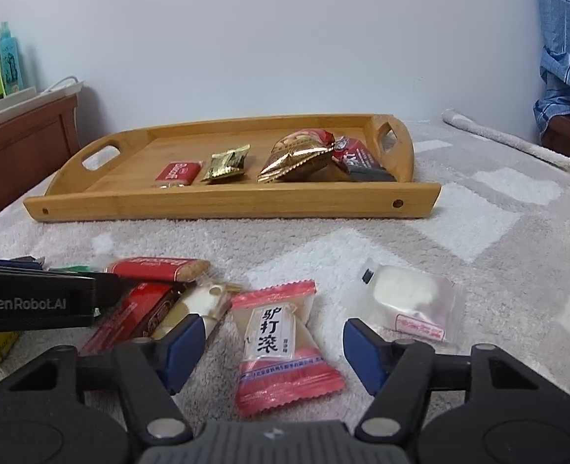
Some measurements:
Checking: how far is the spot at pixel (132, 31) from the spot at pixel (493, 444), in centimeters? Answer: 80.4 centimetres
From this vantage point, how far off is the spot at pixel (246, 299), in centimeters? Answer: 19.1 centimetres
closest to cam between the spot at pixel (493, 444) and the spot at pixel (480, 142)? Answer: The spot at pixel (493, 444)
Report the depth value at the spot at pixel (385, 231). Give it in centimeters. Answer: 25.7 centimetres
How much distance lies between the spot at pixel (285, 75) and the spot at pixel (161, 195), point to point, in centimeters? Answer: 46.7 centimetres
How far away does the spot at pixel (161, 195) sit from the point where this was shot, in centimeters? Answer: 28.0 centimetres
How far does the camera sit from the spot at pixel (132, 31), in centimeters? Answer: 62.3 centimetres
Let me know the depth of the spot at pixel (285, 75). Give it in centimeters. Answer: 65.2 centimetres
